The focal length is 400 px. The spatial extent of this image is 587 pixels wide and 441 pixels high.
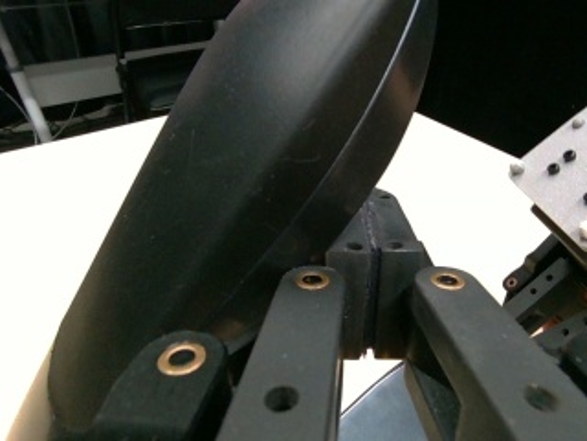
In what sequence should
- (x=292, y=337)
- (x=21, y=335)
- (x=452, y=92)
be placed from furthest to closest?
(x=452, y=92) > (x=21, y=335) > (x=292, y=337)

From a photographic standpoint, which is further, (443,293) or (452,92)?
(452,92)

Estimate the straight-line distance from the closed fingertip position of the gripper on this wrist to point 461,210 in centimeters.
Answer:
30.1

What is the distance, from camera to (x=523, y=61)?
35.02 inches

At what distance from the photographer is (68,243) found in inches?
13.73

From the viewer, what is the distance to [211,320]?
0.08m

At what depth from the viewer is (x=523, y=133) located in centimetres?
94.6

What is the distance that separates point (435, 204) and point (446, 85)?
33.37 inches

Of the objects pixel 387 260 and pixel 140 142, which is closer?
pixel 387 260

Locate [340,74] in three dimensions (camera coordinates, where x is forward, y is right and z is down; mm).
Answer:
(74, 9, -27)

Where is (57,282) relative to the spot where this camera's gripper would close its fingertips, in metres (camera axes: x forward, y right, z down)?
(0.203, -0.195, 0.044)

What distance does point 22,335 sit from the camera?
0.28 metres

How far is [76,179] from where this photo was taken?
1.405ft

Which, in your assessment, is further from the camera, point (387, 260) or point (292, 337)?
point (387, 260)

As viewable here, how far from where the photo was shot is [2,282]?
0.32 m

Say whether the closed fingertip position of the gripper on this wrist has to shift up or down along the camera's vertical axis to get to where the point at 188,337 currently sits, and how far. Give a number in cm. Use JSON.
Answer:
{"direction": "down", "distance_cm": 1.6}

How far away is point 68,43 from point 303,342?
2.08m

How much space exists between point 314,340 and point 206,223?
0.03 m

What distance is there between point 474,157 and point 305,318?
1.495 ft

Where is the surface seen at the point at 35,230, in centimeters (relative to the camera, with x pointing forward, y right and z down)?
(36.3, -22.1, 0.9)

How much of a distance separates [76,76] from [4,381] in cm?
163.5

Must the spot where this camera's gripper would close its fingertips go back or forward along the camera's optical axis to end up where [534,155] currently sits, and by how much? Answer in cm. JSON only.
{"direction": "forward", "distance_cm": 5.2}

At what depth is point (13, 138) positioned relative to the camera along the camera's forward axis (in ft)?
6.32

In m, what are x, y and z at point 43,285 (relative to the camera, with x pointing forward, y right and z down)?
(0.312, -0.185, 0.048)

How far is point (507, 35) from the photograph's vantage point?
902 mm

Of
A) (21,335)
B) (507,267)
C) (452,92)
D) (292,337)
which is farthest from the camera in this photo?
(452,92)
